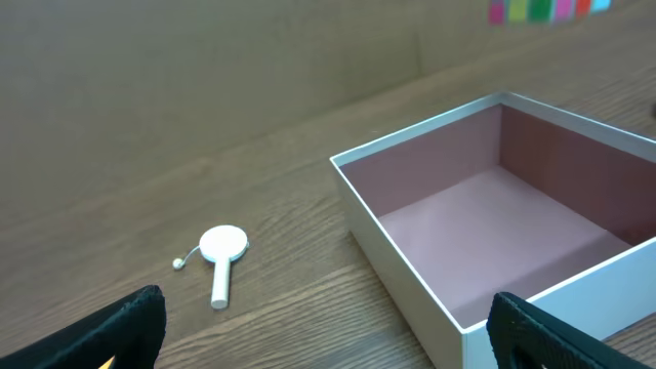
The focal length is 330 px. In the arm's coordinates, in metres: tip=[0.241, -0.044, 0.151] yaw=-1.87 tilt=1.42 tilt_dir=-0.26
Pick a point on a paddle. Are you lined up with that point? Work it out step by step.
Paddle: pixel (222, 251)
Where the gripper would land if lowered straight down: below the picture
Gap right in the picture ~ -0.147 m
Gap up in the picture ~ 0.186 m
Picture right, in the arm's axes = (cos(yaw), sin(yaw)) = (cos(-1.87), sin(-1.87)) = (-0.295, -0.956)
Picture up, in the arm's axes = (-sin(yaw), cos(yaw)) = (0.956, -0.295)
Move = gap right * picture right + gap up * picture up = -0.147 * (-0.295, -0.956) + 0.186 * (0.956, -0.295) = (0.221, 0.086) m
New position = tip + move = (0.241, -0.044) + (0.221, 0.086) = (0.462, 0.042) m
Length of the move = sqrt(0.221**2 + 0.086**2) = 0.237 m
Lined up (within 0.02 m)? 0.237 >= 0.02, so no
